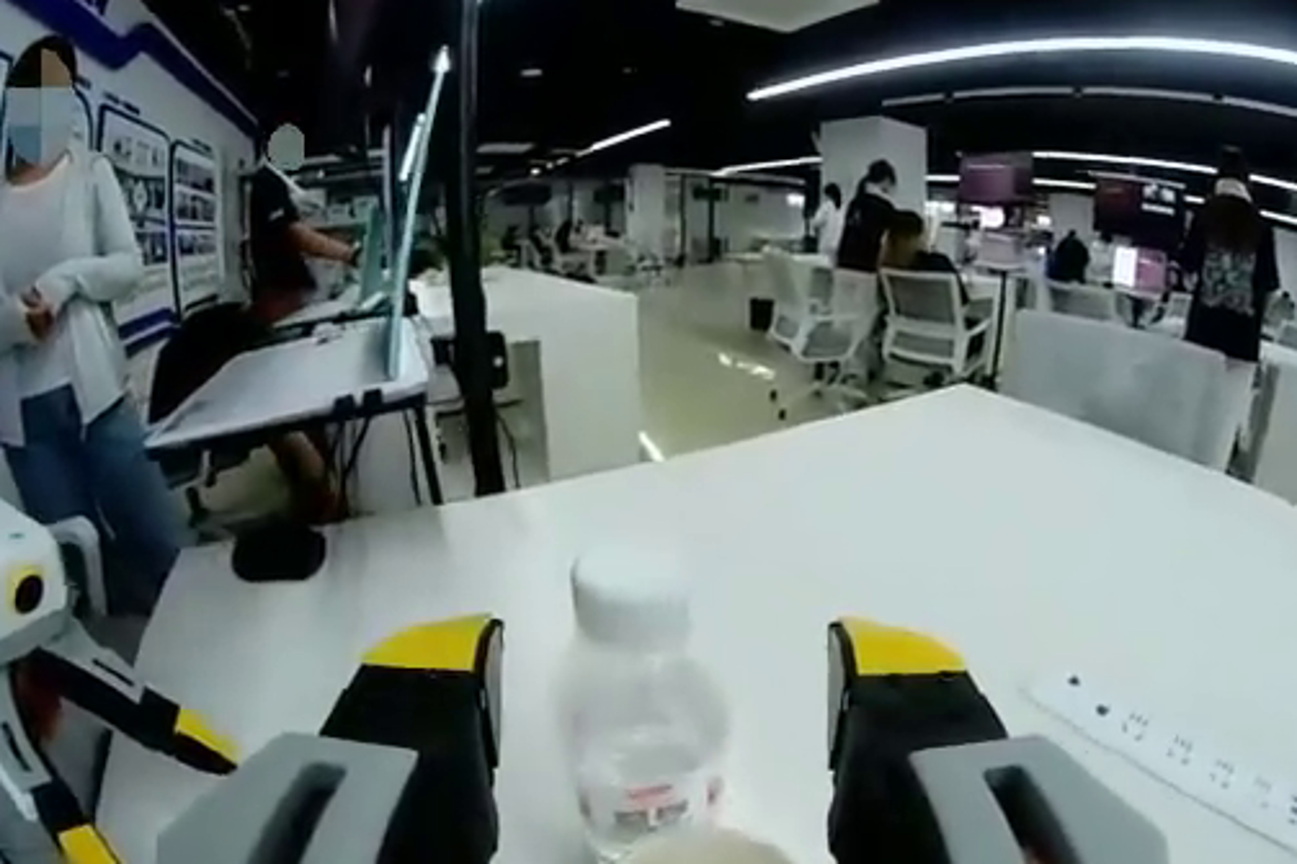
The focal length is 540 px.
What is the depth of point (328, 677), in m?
0.274
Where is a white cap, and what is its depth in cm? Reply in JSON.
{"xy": [630, 604], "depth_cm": 12.8}
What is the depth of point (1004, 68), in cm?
348.2
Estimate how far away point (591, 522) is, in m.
0.491
